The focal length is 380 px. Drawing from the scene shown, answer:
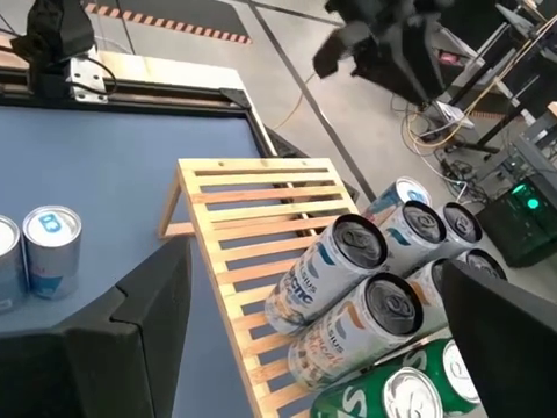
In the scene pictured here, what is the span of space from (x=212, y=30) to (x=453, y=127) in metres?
2.072

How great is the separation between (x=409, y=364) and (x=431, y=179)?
2614mm

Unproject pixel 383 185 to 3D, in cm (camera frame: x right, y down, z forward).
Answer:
(69.0, -15.5, 240.5)

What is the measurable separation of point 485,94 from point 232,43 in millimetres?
2315

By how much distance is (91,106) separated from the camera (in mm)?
676

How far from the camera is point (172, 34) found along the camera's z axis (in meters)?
2.395

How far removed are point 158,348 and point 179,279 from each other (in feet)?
0.058

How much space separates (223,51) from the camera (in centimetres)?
251.5

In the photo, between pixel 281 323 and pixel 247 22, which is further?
pixel 247 22

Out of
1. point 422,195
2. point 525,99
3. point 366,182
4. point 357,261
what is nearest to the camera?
point 357,261

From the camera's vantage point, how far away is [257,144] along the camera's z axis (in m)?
0.818

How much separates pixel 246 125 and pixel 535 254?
2.394m

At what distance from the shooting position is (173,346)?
84 millimetres

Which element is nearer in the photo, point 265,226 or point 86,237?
point 265,226

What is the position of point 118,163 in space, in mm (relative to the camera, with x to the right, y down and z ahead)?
(-265, -77, 646)

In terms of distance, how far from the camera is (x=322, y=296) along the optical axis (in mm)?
330

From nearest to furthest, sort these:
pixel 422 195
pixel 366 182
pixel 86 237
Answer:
pixel 422 195 → pixel 86 237 → pixel 366 182

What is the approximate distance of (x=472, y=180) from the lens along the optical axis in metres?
2.832

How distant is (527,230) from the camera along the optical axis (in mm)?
2355

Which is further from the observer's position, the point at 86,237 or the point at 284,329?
the point at 86,237

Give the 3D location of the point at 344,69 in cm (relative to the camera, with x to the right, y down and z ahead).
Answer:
(56.8, -119.9, 317.8)

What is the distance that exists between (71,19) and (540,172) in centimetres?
278.7

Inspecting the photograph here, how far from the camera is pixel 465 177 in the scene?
9.360 ft
